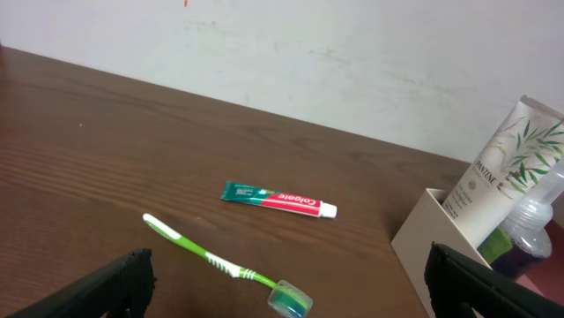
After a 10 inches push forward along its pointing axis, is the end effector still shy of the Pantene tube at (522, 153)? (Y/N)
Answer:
N
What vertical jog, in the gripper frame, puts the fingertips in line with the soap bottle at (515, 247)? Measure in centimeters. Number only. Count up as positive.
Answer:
-11.5
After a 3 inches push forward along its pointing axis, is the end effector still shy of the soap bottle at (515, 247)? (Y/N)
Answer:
Y
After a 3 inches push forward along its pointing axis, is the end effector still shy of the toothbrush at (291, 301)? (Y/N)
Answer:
Y
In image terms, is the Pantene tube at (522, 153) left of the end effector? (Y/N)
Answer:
N
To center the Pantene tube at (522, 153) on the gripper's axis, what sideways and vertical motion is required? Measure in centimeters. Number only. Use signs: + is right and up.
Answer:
(+20.0, -2.7)
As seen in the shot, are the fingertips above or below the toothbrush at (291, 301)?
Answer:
above
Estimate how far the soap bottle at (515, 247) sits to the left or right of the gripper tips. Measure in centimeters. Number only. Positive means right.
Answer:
+21.4
